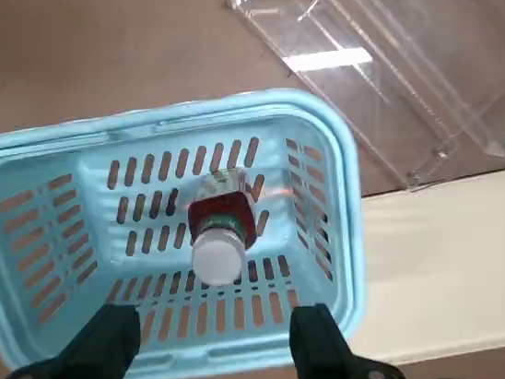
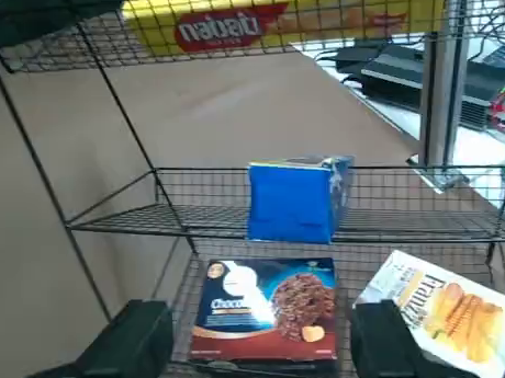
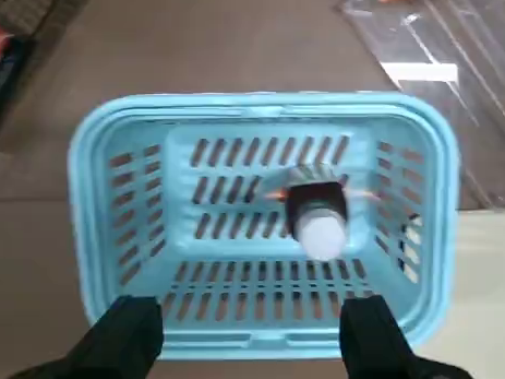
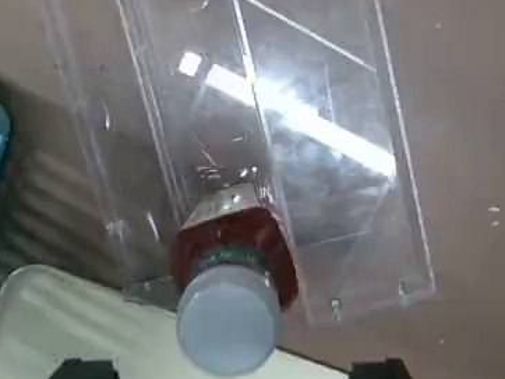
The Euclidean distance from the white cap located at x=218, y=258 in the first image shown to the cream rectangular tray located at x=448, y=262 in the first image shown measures 38.0 cm.
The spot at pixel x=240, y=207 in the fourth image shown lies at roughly 28.6 cm from the camera.
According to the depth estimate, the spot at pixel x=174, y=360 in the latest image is 49.2 cm from the camera.
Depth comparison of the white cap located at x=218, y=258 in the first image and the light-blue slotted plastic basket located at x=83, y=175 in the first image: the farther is the light-blue slotted plastic basket.
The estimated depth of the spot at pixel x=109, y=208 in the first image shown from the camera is 44.8 cm.
